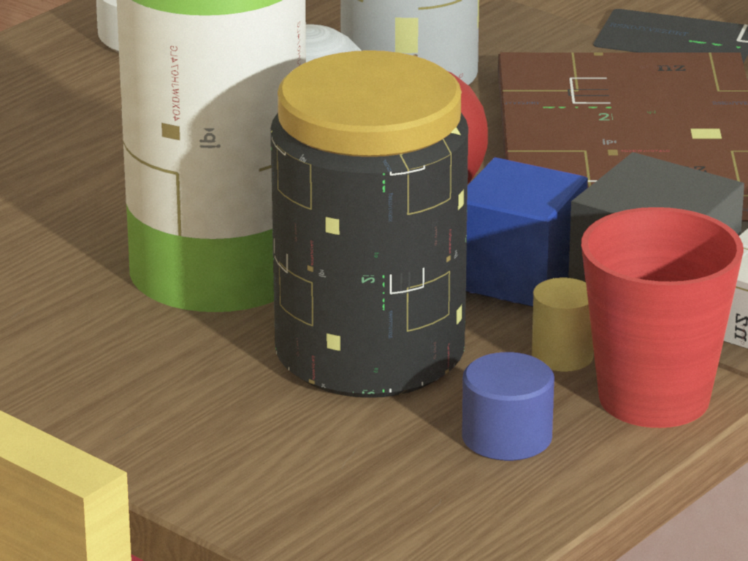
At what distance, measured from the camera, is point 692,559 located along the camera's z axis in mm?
2393

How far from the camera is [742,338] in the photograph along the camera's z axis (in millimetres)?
1374

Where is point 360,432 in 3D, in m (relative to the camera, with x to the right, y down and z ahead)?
(-0.006, 0.068, 1.318)

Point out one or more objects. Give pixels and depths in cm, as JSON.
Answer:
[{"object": "block", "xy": [518, 229], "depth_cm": 139.2}, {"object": "jar", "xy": [369, 223], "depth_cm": 129.2}]

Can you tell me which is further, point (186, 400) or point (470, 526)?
point (186, 400)

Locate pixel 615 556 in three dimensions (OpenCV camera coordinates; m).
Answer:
(0.104, 0.119, 1.274)

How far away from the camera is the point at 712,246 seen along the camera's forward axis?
132.6 cm

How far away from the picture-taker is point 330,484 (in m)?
1.281

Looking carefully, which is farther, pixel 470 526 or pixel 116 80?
pixel 116 80

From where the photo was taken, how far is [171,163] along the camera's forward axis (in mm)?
1377

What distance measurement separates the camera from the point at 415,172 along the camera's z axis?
128.5cm

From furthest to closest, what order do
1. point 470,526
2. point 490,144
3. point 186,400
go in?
point 490,144 > point 186,400 > point 470,526

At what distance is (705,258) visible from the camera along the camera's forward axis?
4.366ft

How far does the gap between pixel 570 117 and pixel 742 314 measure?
0.229m

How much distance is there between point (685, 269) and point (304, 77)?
0.636 feet

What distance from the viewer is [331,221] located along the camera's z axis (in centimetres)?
129.6

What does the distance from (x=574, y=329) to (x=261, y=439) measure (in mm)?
155

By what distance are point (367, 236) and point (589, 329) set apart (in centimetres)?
12.8
